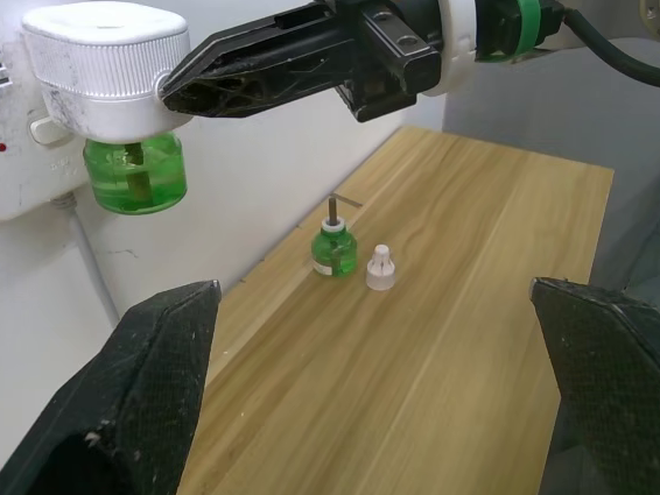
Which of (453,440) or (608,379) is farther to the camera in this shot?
(453,440)

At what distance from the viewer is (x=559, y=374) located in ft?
0.301

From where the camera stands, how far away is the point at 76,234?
10.66 inches

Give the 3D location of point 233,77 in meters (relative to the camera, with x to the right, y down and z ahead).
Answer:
(-0.035, -0.061, 0.167)

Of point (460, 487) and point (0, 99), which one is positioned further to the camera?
point (460, 487)

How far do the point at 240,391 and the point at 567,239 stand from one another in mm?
361

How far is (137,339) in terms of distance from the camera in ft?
0.229

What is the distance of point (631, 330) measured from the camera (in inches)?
2.75

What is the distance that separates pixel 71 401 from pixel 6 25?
0.589 ft

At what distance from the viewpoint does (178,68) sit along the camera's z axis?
0.560ft

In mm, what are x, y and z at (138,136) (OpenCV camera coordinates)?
(-75, -43, 183)

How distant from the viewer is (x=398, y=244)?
482 millimetres

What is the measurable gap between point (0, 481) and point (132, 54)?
14.8 cm

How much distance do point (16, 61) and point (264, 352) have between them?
0.264 meters

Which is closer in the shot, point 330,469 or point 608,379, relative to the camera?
point 608,379

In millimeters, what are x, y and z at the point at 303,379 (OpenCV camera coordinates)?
(-21, 103, 362)

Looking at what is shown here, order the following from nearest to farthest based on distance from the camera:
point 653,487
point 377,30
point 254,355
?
point 653,487, point 377,30, point 254,355

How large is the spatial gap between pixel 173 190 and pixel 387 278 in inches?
9.63

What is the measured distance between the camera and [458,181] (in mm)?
575

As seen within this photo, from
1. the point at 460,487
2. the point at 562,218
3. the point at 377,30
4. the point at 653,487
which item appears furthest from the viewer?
the point at 562,218

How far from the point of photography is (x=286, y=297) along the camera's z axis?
433mm

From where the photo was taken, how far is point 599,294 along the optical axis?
0.084 m

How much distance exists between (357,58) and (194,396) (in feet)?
0.470
